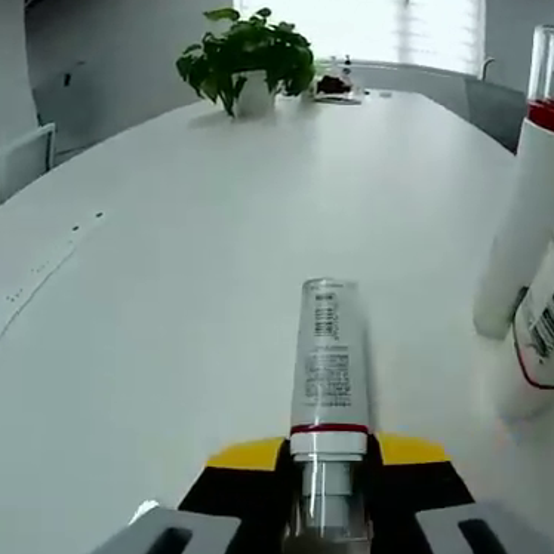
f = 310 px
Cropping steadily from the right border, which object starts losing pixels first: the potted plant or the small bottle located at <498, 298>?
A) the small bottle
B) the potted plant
A
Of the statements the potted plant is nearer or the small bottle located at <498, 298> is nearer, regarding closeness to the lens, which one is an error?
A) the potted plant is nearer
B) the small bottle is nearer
A
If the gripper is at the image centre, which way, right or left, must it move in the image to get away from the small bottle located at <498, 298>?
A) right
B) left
B
